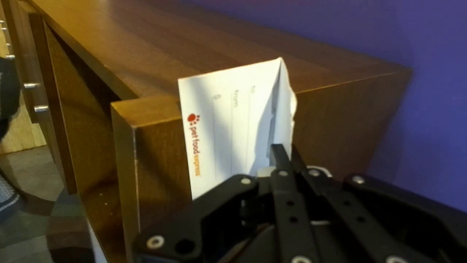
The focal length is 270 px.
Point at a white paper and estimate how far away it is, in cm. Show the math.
Location: (239, 99)
Edges: (185, 139), (293, 116)
Span in the image = √((293 − 185)² + (139 − 116)²) = 110 px
True span ≈ 6.4 cm
Depth = focal length × true span ÷ span in the image = 270 × 6.4 ÷ 110 = 15.7 cm
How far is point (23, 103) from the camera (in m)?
1.38
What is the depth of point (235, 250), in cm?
11.3
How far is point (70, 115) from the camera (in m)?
0.48
